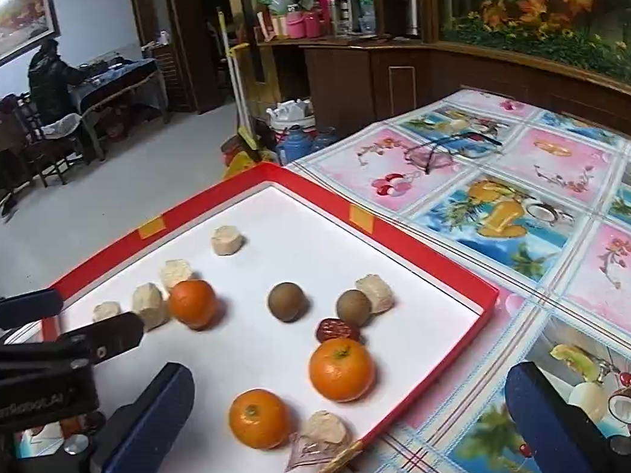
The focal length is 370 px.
1. To grasp the brown ball-shaped fruit seen at (286, 300), what opening width is needed? (Unit: metres)
about 0.025 metres
2. checking depth order, the red-rimmed white tray seen at (307, 237) or the brown ball-shaped fruit seen at (286, 300) nearer the camera?
the brown ball-shaped fruit
